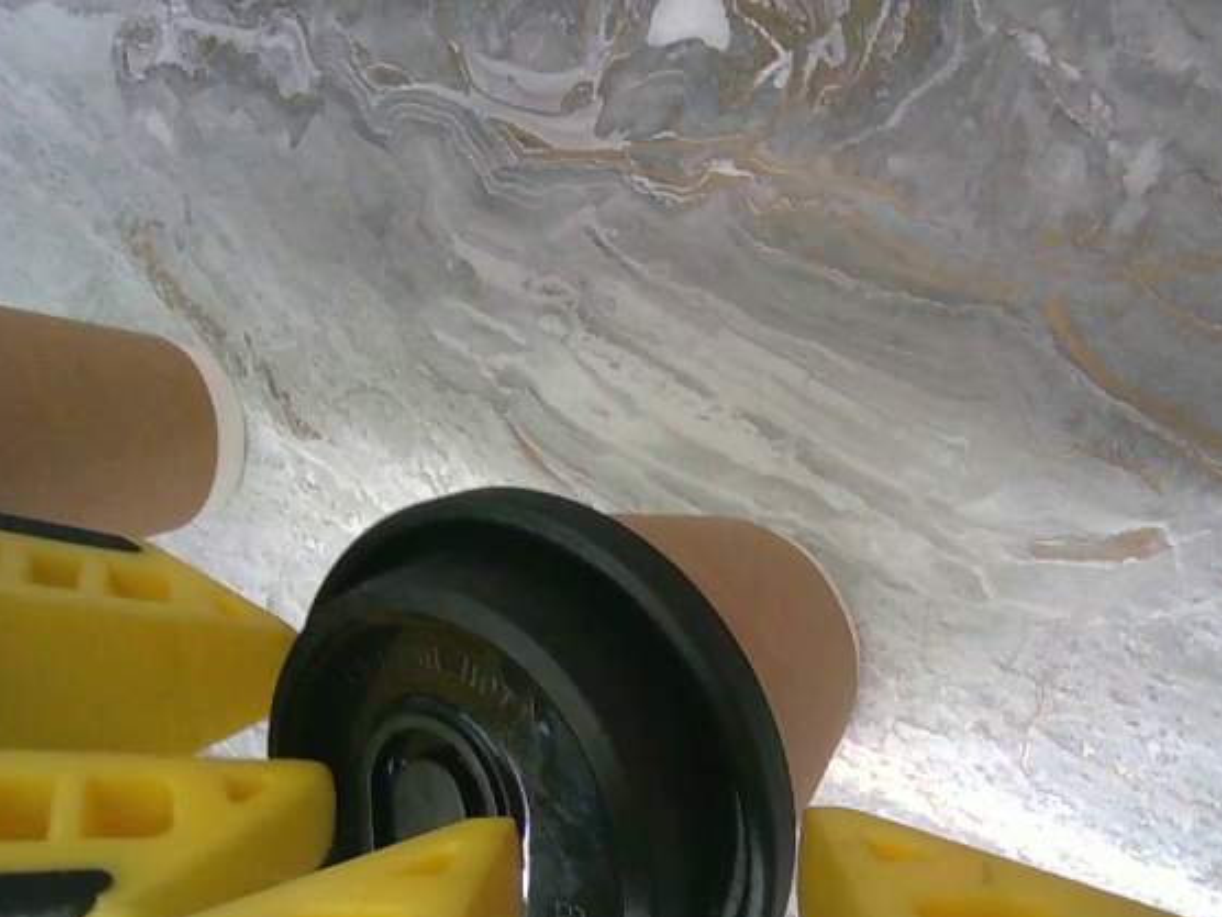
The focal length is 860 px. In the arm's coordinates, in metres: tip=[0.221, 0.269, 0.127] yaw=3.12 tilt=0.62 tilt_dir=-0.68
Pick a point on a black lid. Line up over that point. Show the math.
Black lid: pixel (504, 654)
Going straight down, the gripper lands at: (699, 822)
Offset right in the image ≈ -0.023 m
Offset up in the image ≈ 0.019 m
Image right, in the arm's axes = (cos(yaw), sin(yaw)) = (cos(3.12), sin(3.12)) = (-1.000, 0.022)
Image up, in the arm's axes = (-sin(yaw), cos(yaw)) = (-0.022, -1.000)
Move = offset right × image right + offset up × image up = -0.023 × (-1.000, 0.022) + 0.019 × (-0.022, -1.000) = (0.023, -0.020) m
Target = tip + move = (0.221, 0.269) + (0.023, -0.020) = (0.244, 0.249) m
Length of the move = √(0.023² + (-0.020)²) = 0.030 m
Lined up to begin with (within 0.02 m)? 0.030 ≥ 0.02, so no
